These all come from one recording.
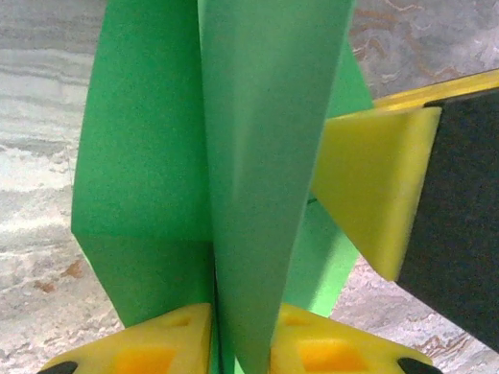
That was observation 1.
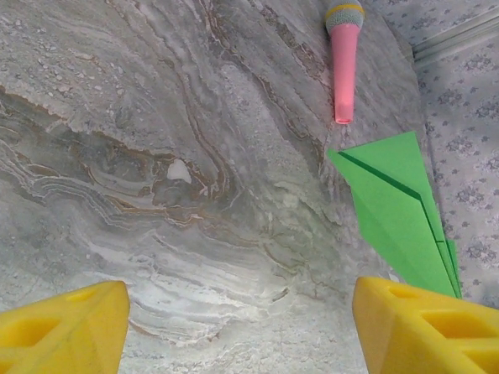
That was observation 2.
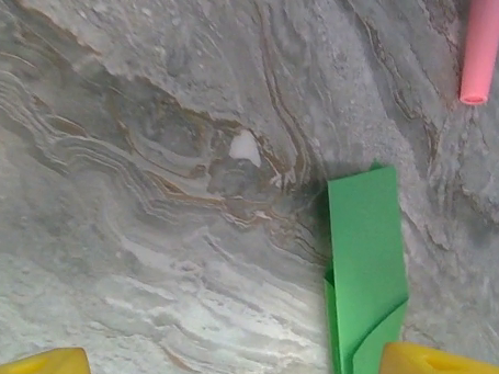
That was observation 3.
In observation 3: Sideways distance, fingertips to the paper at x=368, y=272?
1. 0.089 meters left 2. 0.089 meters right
2
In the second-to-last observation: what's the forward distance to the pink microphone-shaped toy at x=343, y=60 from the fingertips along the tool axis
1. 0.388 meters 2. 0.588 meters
1
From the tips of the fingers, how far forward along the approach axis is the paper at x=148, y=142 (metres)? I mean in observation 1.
0.021 meters.
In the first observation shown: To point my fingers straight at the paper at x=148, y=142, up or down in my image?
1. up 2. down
1
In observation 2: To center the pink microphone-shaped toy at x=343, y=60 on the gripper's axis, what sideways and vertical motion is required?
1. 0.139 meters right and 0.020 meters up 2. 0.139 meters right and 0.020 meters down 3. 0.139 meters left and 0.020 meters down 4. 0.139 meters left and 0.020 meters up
1
